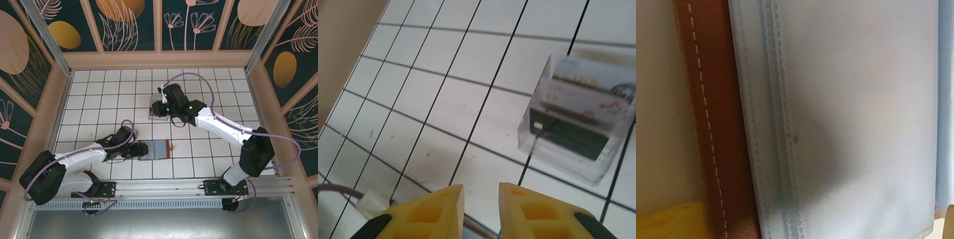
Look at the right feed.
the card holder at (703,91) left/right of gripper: Left.
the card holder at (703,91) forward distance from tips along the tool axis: 6mm.
